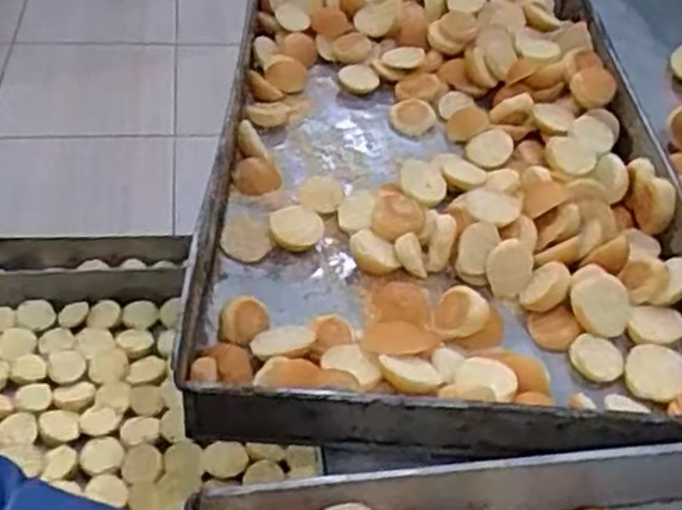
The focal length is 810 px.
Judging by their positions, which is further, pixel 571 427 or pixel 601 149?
pixel 601 149

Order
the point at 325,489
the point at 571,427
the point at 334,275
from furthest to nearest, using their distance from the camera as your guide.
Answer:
the point at 334,275 → the point at 571,427 → the point at 325,489

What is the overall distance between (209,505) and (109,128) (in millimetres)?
1393

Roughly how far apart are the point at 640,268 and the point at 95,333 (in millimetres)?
594

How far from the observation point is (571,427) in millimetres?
490

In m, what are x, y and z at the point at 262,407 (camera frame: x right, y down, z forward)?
(-0.046, 0.089, 0.484)

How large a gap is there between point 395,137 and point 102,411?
412mm

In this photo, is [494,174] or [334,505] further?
[494,174]

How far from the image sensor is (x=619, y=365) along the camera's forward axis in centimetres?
57.0

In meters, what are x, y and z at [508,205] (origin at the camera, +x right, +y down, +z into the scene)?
(0.131, -0.039, 0.638)

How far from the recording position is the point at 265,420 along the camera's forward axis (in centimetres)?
49.3

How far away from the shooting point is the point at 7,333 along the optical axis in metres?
0.905

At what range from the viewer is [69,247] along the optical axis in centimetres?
106.0

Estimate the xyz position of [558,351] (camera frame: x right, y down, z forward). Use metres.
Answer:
(0.155, 0.069, 0.586)

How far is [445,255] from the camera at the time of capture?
2.011ft

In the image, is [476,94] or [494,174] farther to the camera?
[476,94]

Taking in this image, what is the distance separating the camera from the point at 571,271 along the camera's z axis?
24.19 inches

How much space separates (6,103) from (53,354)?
960mm

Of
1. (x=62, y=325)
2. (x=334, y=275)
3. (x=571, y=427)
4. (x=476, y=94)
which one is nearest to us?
(x=571, y=427)

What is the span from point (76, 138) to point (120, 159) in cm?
10.1

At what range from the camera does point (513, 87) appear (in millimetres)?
773

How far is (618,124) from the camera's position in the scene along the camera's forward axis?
739 mm

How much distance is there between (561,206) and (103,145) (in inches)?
50.00
